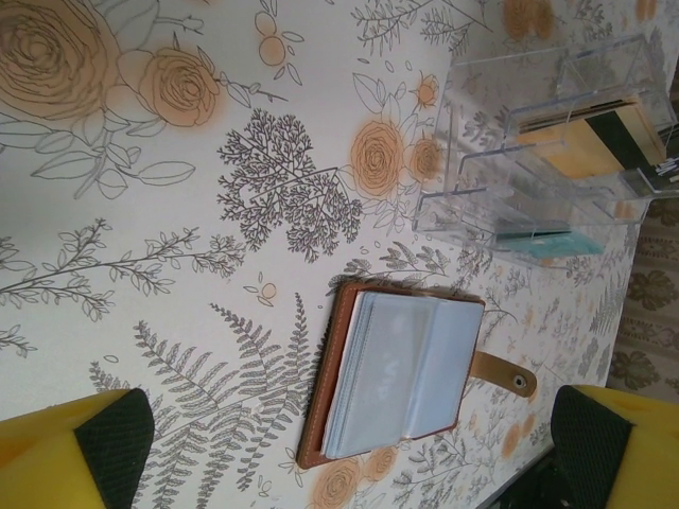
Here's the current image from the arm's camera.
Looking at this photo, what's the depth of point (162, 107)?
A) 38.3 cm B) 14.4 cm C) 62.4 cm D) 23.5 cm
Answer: B) 14.4 cm
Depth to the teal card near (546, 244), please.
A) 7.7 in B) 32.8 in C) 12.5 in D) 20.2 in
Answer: C) 12.5 in
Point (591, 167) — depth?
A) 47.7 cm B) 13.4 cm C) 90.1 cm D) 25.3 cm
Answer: D) 25.3 cm
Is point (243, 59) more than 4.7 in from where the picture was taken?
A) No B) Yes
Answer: B) Yes
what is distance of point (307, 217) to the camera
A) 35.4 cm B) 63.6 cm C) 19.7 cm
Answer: C) 19.7 cm
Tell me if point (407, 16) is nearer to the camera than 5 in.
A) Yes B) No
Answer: B) No
